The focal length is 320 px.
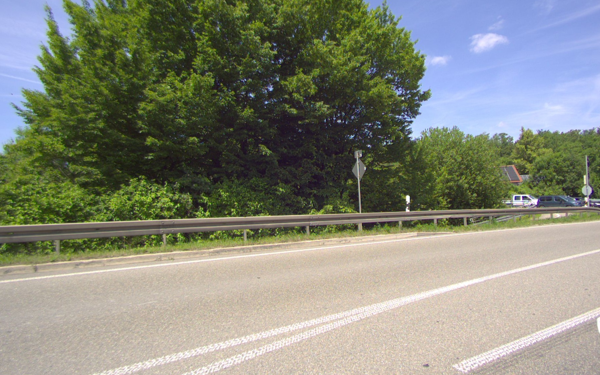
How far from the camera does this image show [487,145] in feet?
87.4

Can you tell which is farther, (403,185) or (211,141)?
(403,185)

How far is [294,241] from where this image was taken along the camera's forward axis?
8.41 meters

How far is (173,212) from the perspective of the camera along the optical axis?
9950 mm

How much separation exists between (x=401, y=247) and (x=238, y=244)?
13.6 feet

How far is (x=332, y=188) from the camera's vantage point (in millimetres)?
12237

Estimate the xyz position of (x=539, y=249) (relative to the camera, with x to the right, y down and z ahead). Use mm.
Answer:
(6149, 1531, 8218)

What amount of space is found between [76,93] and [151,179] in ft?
11.5

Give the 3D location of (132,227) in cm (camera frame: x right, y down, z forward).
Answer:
(-356, 82, 687)

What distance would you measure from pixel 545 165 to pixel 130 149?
75611 millimetres

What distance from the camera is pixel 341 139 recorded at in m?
13.3

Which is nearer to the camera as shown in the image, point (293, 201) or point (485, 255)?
point (485, 255)

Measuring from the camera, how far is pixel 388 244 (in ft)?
28.6

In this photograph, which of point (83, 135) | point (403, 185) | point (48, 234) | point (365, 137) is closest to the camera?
point (48, 234)

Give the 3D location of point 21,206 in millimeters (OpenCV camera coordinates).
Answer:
(-7197, 467, 8329)

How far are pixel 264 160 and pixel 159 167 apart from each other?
3.96m

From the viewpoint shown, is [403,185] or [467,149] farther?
[467,149]

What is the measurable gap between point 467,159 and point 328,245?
22.0 meters

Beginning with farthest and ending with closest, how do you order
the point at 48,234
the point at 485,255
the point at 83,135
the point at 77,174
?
the point at 77,174 > the point at 83,135 > the point at 485,255 > the point at 48,234

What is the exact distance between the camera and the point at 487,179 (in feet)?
82.2

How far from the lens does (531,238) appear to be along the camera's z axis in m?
10.2

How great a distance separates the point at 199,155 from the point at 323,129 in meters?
4.88

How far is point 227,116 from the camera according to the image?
35.1 ft
